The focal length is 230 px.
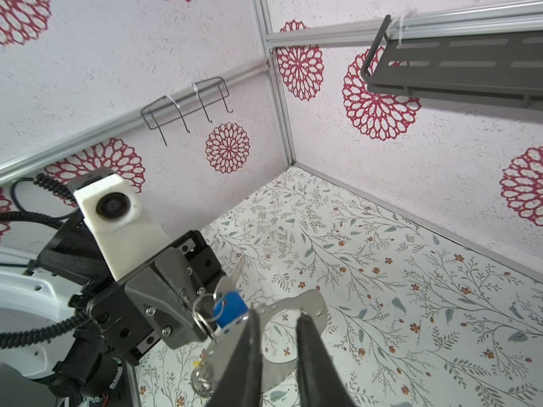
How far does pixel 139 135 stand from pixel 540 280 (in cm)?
96.6

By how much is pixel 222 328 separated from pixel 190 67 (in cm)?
69.1

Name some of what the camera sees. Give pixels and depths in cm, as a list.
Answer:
- blue tag (230, 307): 15.1 cm

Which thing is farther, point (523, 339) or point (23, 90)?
point (23, 90)

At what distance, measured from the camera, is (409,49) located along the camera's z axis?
400 mm

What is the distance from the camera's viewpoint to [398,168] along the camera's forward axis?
1.974ft

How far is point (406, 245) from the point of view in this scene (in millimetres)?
550

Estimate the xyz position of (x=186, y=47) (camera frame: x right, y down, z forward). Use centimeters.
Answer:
(-23.0, -40.0, 62.4)

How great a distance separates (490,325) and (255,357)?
536 millimetres

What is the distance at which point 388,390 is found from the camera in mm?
374

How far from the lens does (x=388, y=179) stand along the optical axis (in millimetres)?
645

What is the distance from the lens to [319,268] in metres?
0.57

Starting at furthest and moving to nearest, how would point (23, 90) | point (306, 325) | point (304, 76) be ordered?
point (304, 76)
point (23, 90)
point (306, 325)

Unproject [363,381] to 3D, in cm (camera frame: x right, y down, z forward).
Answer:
(15.9, 28.6, 39.1)

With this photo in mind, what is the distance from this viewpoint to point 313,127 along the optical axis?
78.7cm

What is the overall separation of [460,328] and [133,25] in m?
0.92

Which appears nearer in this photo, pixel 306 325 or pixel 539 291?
pixel 306 325

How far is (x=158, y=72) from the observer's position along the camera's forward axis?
24.01 inches
